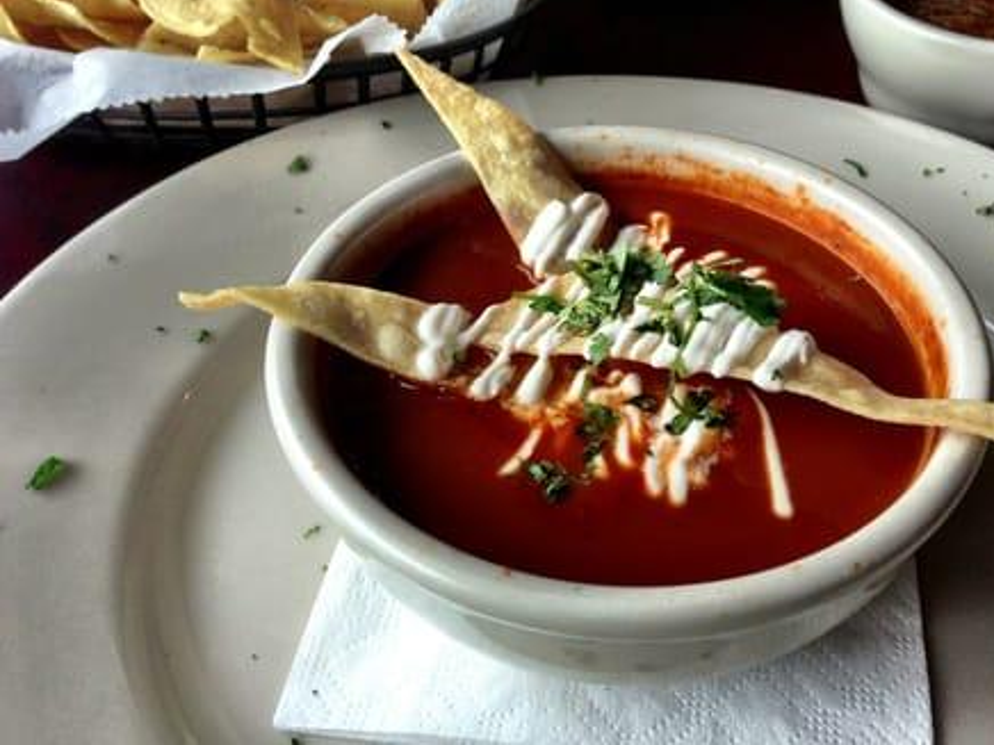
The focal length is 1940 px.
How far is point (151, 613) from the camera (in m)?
0.36
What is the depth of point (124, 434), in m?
0.39
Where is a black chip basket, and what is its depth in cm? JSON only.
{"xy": [313, 94], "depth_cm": 49.0}
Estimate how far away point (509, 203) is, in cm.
40.8
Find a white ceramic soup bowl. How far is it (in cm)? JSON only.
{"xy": [589, 607], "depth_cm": 32.4}
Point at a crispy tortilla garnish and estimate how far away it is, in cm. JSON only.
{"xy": [815, 381], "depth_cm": 36.5}
